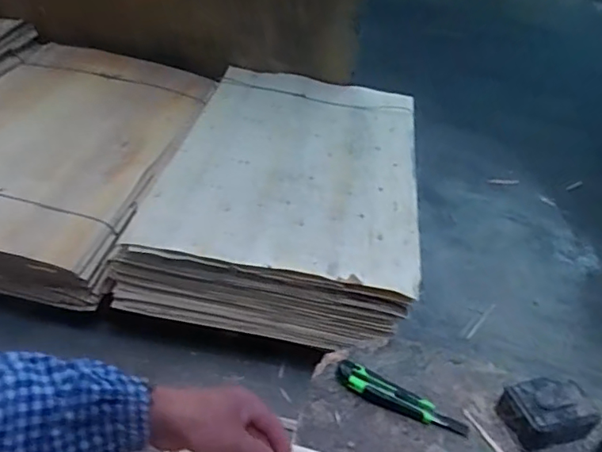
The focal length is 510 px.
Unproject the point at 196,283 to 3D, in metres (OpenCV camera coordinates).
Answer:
(-0.290, 0.160, 1.434)

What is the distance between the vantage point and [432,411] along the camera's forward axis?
2.352 feet

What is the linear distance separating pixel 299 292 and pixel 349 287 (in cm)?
14.0

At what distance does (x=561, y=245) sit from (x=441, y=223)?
547 mm

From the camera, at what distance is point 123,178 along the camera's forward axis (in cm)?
167.8

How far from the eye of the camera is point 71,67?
2.00m

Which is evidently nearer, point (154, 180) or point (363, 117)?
point (154, 180)

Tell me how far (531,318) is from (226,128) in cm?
131.0

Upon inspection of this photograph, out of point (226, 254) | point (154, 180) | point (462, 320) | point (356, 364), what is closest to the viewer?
point (356, 364)

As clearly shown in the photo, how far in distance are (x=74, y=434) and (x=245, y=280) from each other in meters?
0.99

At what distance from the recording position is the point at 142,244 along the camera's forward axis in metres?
1.39

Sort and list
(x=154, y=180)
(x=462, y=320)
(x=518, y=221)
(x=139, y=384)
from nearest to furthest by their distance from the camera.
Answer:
(x=139, y=384) < (x=154, y=180) < (x=462, y=320) < (x=518, y=221)

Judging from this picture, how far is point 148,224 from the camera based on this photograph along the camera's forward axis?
1.50 metres

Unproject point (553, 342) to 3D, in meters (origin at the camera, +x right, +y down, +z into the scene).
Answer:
(0.881, 0.405, 1.797)

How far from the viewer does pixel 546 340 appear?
1795mm

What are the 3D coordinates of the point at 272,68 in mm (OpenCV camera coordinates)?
(-125, -682, 2232)

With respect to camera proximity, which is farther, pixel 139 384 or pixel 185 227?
pixel 185 227

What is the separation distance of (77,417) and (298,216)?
1173 millimetres

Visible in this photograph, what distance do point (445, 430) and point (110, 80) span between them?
5.999 ft

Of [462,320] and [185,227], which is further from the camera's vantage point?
[462,320]

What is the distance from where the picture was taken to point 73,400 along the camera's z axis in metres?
0.42

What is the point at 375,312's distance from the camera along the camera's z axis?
1437 millimetres

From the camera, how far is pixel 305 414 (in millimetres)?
711
